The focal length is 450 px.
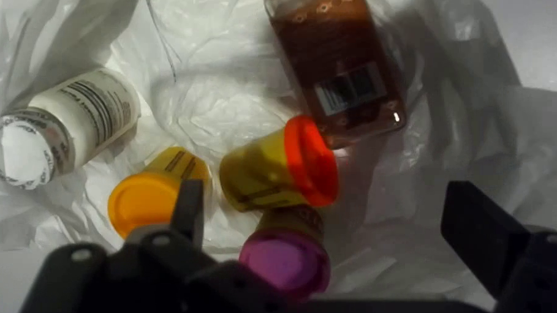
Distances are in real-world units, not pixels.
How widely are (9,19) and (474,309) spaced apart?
254 mm

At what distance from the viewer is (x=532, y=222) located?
0.670 ft

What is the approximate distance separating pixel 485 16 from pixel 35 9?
19.7 centimetres

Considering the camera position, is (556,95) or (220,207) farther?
(220,207)

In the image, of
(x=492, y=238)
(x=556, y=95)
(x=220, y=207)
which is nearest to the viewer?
(x=492, y=238)

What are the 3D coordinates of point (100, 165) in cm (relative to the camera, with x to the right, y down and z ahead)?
(-12.1, 0.6, 29.7)

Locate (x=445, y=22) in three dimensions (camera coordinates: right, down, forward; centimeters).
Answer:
(7.0, -5.7, 19.4)

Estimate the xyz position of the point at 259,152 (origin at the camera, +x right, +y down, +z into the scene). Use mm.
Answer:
(-11, -2, 247)

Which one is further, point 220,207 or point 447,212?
point 220,207

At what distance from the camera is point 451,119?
214 mm

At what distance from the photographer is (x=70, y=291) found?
9.3 cm

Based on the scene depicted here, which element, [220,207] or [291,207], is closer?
[291,207]

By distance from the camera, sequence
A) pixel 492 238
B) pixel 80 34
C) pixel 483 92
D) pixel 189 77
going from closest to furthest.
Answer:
pixel 492 238 → pixel 483 92 → pixel 80 34 → pixel 189 77

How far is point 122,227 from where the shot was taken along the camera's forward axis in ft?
0.847

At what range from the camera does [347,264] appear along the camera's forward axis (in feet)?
0.871

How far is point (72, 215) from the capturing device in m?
0.304

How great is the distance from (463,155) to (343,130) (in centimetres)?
5.5

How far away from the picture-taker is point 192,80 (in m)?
0.259

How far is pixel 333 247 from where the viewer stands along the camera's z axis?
0.291 m

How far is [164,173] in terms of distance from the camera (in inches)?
9.81

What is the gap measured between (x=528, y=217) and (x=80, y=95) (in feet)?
0.729

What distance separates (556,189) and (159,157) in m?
0.205

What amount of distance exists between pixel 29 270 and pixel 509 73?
37.9cm
